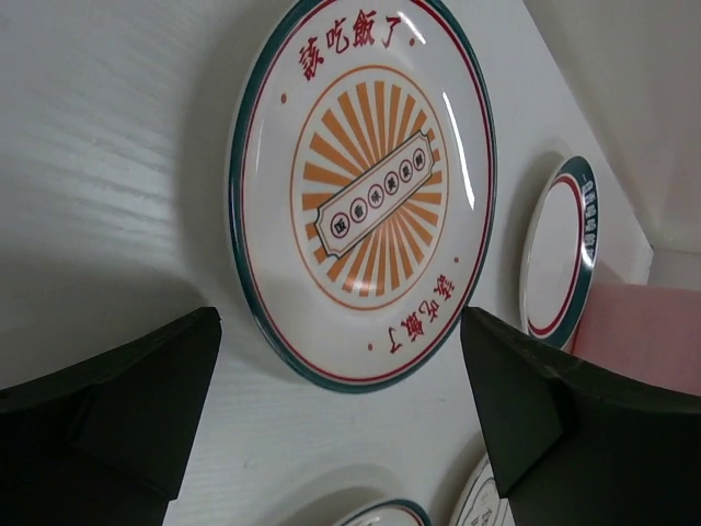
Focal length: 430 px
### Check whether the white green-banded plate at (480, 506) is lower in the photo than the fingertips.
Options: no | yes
yes

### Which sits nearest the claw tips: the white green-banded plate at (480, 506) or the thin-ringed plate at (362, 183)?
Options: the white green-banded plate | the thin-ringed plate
the thin-ringed plate

